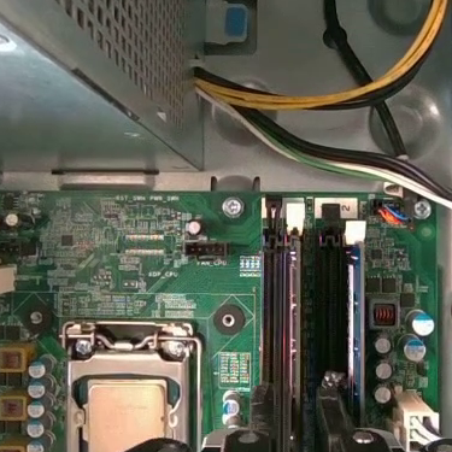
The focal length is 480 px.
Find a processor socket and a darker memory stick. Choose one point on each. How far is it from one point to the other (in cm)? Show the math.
Processor socket: at (131, 406), depth ≈ 17.8 cm
Darker memory stick: at (339, 310), depth ≈ 17.0 cm
Difference in the image plane ≈ 8.5 cm
Depth difference = 17.8 - 17.0 = 0.8 cm
Total distance = √(difference in the image plane² + depth difference²) = √(8.5² + 0.8²) = 8.5 cm
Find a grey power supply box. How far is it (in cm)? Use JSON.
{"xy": [28, 42], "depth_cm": 5.9}
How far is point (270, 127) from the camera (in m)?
0.18
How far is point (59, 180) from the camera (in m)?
0.19
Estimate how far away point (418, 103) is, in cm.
19.6
